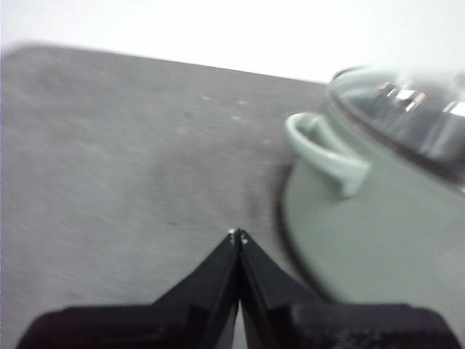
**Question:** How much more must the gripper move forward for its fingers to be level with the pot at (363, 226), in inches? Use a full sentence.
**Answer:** Moving straight along its axis, the tool tip reaches the level of the pot at (363, 226) after 2.9 in.

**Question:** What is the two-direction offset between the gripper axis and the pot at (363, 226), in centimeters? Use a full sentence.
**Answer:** In gripper coordinates, pointing the fingers straight at the pot at (363, 226) calls for a shift of 8.1 cm right and 3.4 cm down.

